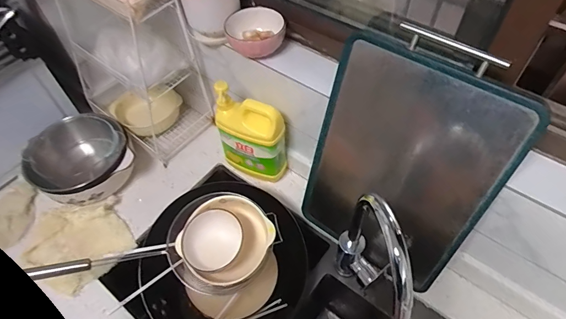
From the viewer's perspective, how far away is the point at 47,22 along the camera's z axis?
87.1 cm

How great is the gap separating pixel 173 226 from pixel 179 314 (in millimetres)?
178

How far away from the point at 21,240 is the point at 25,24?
1.615 ft

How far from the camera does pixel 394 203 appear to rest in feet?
2.244

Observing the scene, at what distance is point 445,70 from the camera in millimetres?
510

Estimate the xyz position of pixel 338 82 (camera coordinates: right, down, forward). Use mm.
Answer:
(92, -129, 628)

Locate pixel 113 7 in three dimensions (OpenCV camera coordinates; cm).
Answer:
(-32.2, -28.8, 71.1)

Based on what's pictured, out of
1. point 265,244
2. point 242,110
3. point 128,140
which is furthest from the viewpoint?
point 128,140

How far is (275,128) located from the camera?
751 millimetres

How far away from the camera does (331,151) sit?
2.267ft

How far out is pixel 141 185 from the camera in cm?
91.2

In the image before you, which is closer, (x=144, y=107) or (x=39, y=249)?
(x=39, y=249)

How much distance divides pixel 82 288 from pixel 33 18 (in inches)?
24.25

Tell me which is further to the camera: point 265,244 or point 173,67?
point 173,67

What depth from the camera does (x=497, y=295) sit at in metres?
0.704

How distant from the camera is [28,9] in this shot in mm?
836

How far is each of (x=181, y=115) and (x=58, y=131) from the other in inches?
11.85

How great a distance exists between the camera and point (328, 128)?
0.678 metres

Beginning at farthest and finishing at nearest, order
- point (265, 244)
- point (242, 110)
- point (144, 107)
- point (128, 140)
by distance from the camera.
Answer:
point (144, 107), point (128, 140), point (242, 110), point (265, 244)

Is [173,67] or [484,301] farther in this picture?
[173,67]

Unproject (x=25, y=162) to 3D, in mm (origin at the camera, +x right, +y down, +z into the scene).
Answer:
(-572, 6, 832)

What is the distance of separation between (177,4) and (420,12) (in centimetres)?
103.2

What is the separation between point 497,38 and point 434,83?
0.098m
